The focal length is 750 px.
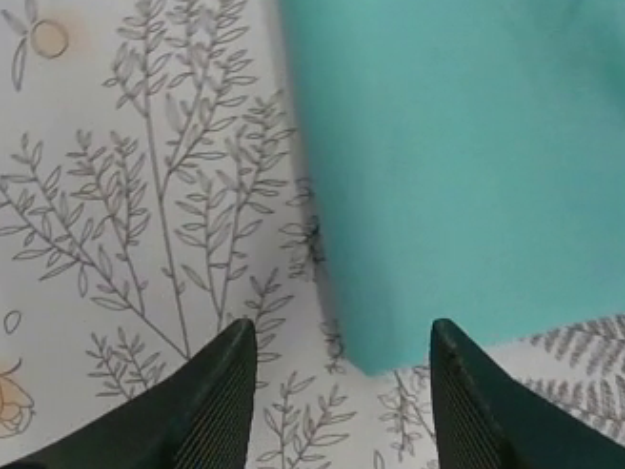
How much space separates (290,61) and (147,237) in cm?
5.6

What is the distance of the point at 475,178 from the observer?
0.598ft

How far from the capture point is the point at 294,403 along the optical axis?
0.652 feet

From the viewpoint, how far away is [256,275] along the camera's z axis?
192mm

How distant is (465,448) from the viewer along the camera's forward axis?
98 millimetres

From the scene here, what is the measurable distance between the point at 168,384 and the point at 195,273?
84 mm

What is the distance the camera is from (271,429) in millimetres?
199

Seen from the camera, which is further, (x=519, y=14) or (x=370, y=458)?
(x=370, y=458)

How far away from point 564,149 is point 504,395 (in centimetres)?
9.9

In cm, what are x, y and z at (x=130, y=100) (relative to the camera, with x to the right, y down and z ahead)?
(-4.4, -3.2, 18.3)

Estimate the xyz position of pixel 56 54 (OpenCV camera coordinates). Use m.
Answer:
(-0.060, -0.043, 0.179)

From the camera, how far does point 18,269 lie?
0.612 ft

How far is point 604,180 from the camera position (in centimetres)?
18.5

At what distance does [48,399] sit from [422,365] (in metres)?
0.097

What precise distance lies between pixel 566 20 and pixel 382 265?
7.4cm

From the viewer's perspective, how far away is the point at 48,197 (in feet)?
0.605

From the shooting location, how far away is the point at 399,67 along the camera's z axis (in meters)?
0.178

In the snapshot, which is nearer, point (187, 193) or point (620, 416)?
point (187, 193)

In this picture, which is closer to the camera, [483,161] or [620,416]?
[483,161]

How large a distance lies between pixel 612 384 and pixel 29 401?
0.157 meters

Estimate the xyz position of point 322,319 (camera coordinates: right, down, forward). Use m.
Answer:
(0.003, 0.022, 0.196)
